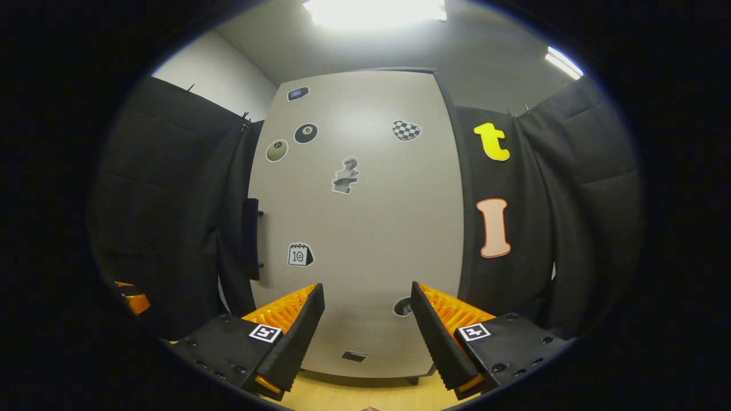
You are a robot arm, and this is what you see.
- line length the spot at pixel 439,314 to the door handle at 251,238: 25.3 cm.
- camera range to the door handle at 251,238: 22.4 cm.
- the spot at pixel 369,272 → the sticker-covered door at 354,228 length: 7.0 cm.
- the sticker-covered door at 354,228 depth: 24.5 cm.
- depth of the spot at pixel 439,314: 9.0 cm.
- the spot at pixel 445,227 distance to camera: 23.9 cm.
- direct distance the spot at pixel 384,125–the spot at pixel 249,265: 32.4 cm.
